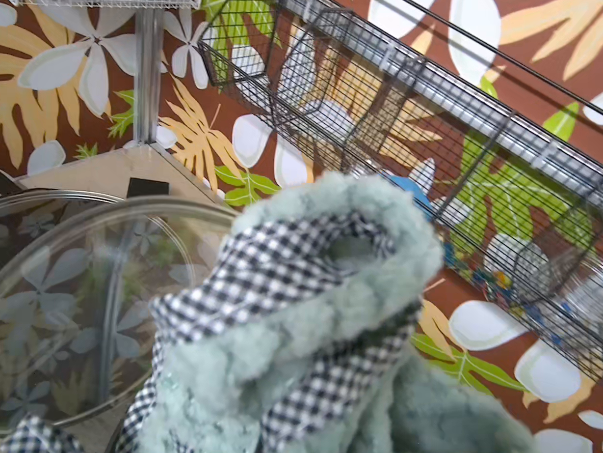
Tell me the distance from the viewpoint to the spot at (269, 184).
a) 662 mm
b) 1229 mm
a) 662 mm
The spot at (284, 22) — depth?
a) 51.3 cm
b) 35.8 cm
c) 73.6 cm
a) 51.3 cm
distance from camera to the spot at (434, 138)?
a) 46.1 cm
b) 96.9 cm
a) 46.1 cm
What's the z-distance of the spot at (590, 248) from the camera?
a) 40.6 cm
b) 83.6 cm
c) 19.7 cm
a) 40.6 cm
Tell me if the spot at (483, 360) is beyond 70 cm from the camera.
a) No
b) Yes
a) No
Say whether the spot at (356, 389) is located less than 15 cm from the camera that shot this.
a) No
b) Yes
b) Yes
